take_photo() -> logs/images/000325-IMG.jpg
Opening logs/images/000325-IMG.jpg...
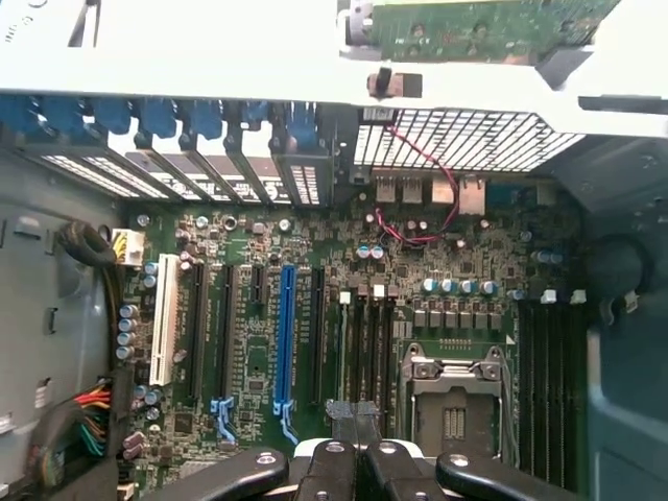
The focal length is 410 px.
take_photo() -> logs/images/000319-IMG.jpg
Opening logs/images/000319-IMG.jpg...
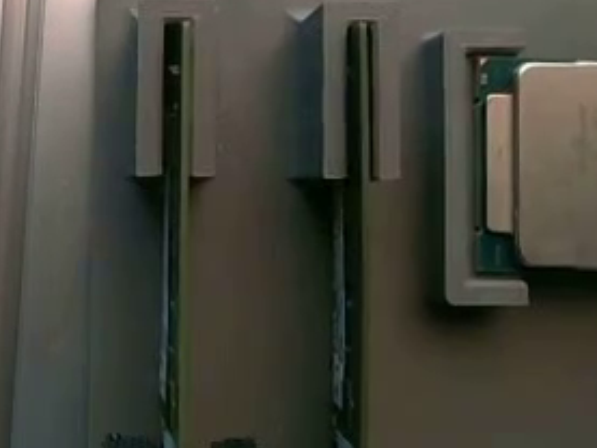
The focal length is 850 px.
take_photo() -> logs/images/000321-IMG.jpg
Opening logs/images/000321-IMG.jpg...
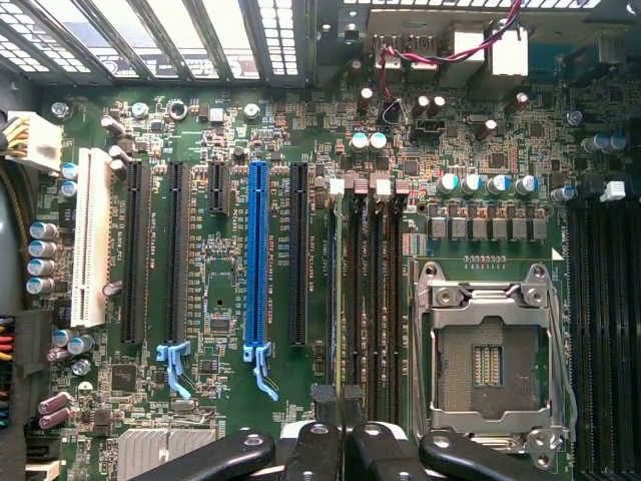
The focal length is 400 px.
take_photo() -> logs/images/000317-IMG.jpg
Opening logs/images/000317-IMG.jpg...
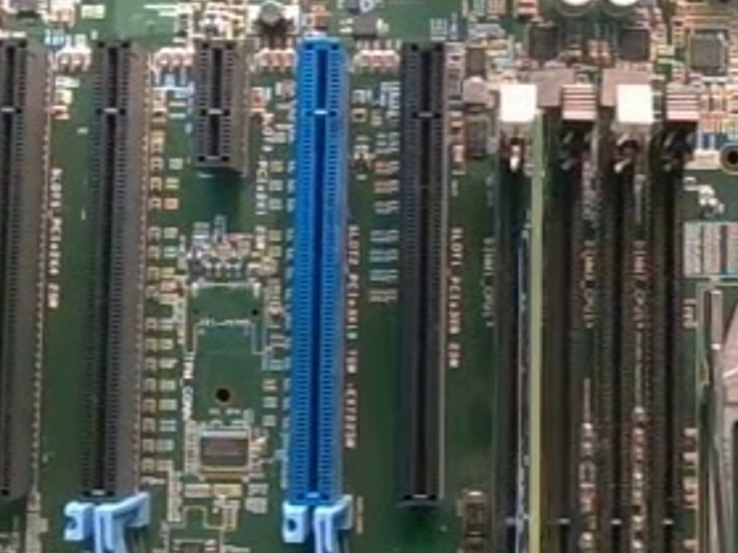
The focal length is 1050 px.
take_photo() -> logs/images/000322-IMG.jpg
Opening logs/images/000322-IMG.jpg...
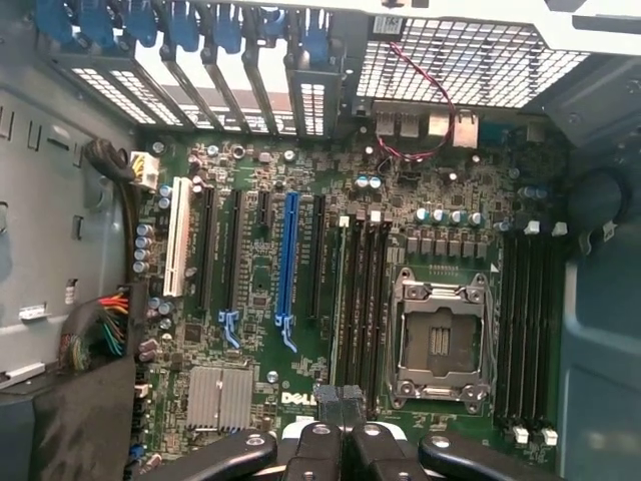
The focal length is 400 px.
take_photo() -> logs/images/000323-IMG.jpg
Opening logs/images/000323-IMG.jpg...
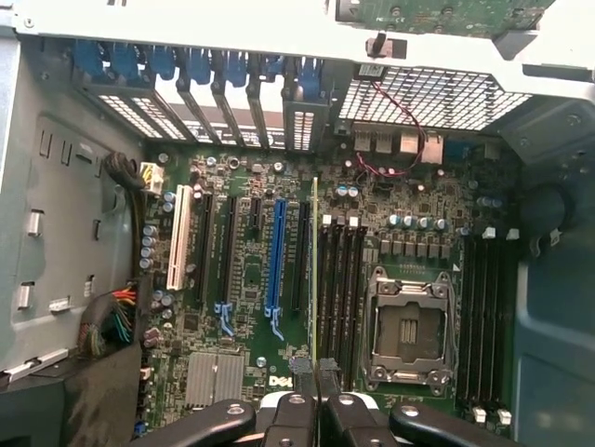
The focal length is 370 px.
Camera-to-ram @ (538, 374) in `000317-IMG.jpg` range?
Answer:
Roughly 8.1 inches
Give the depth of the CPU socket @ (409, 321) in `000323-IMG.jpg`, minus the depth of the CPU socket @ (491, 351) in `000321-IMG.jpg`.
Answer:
4.3 inches
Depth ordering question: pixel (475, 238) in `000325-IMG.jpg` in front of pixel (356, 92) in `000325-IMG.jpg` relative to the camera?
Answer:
No
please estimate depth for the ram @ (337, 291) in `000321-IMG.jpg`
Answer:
Roughly 7.7 inches
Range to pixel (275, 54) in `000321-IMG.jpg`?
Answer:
Roughly 6.9 inches
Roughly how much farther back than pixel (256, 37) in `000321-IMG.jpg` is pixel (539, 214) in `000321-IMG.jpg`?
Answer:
Roughly 1.7 inches
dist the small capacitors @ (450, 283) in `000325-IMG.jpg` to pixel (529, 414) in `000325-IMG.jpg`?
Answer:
Roughly 4.1 inches
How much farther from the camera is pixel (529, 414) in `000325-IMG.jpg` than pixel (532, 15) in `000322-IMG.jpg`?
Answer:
4.9 inches
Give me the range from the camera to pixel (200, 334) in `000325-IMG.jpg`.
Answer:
Roughly 10.9 inches
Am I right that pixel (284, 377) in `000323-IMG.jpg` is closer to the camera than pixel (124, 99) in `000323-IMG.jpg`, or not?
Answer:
No
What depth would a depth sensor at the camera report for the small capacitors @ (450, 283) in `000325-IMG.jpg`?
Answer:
Roughly 11.0 inches
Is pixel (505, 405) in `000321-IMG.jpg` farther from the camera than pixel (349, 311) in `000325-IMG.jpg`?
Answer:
No
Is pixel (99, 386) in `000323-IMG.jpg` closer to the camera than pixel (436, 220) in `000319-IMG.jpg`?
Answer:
No
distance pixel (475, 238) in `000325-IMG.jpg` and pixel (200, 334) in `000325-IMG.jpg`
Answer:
Roughly 7.9 inches
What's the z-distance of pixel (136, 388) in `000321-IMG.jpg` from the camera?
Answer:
Roughly 7.7 inches
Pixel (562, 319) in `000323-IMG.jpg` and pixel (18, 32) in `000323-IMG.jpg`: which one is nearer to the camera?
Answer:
Pixel (18, 32) in `000323-IMG.jpg`
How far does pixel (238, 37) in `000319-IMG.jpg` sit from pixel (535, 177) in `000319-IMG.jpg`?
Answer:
Roughly 2.7 inches
